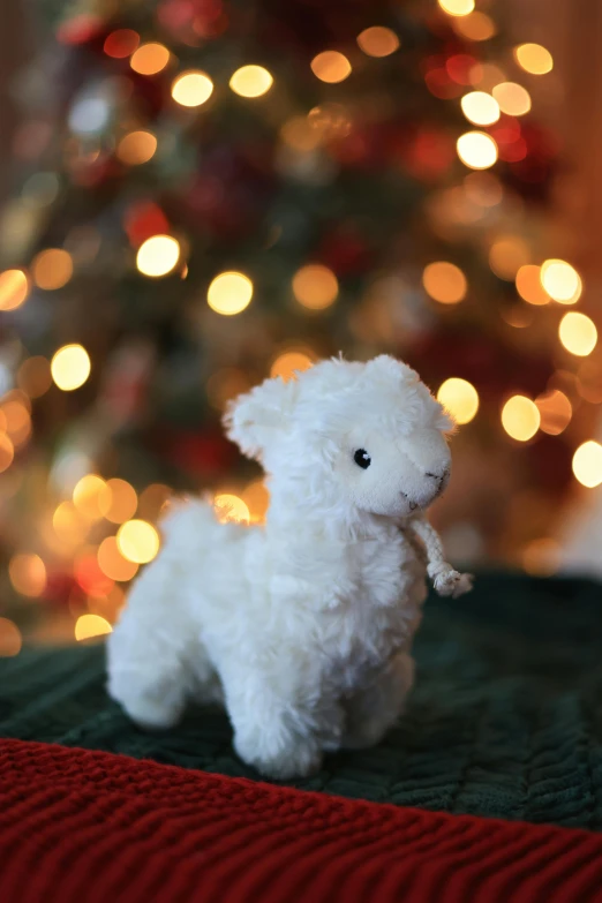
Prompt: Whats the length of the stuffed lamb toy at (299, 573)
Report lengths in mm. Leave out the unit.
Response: 155

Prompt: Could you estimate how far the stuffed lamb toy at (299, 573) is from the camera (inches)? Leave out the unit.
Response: 19.9

